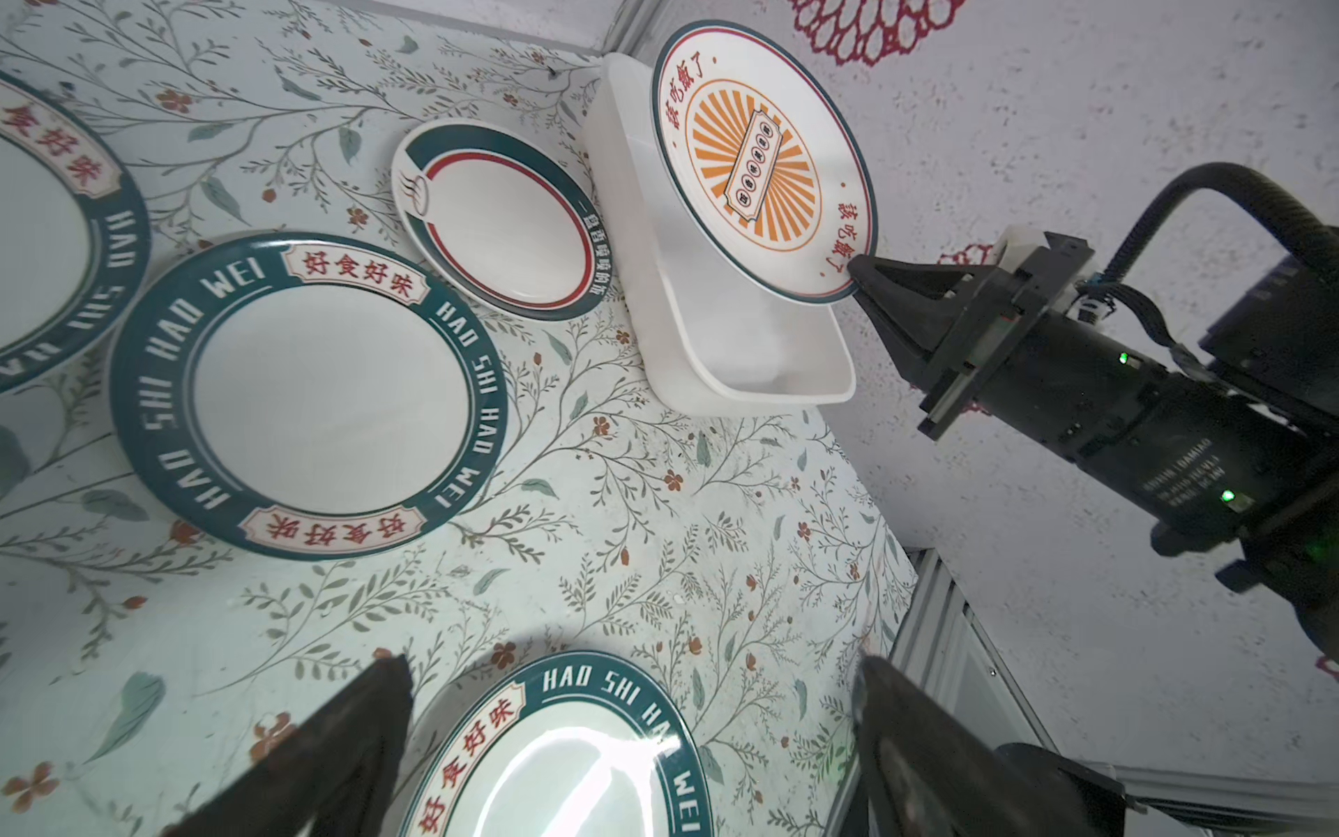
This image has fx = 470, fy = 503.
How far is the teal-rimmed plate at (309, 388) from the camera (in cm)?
26.1
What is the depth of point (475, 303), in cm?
34.5
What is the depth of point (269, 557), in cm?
22.3
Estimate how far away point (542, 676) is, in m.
0.26
